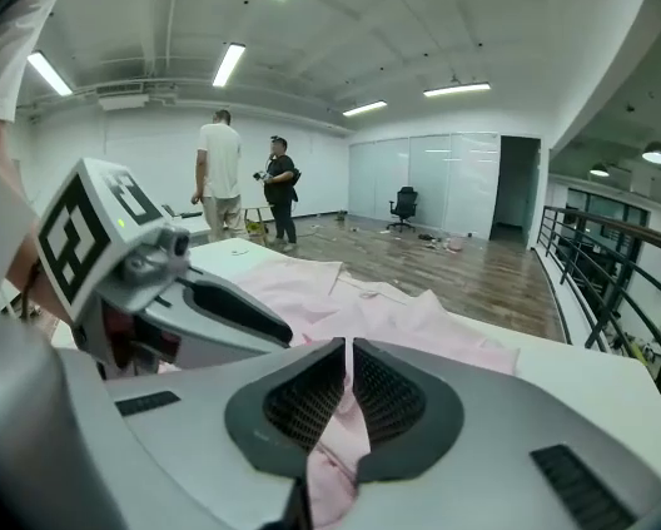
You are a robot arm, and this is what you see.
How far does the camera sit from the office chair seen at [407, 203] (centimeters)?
around 425.3cm
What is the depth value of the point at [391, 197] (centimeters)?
around 510.1cm
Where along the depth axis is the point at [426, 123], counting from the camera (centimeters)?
around 371.0cm
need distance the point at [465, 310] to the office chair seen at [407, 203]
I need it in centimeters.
around 348.1cm
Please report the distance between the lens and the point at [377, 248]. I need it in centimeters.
around 296.5cm
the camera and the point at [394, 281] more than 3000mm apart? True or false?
false
